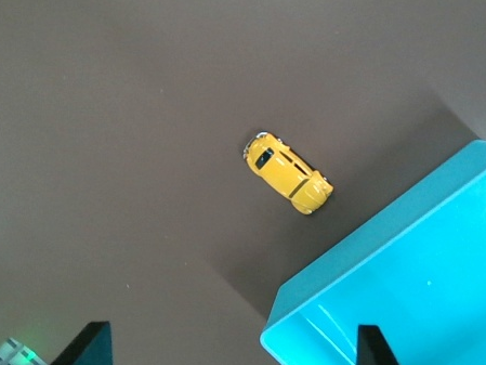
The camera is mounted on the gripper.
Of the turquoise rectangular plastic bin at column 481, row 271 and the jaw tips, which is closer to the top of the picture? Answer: The turquoise rectangular plastic bin at column 481, row 271.
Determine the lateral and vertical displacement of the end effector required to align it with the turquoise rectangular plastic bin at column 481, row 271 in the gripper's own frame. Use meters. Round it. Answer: 0.27 right, then 0.09 down
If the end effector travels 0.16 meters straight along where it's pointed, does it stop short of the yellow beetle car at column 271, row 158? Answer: Yes.
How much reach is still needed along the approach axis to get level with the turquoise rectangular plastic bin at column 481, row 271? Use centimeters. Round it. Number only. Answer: 32
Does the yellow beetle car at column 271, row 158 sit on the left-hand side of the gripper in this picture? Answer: No.
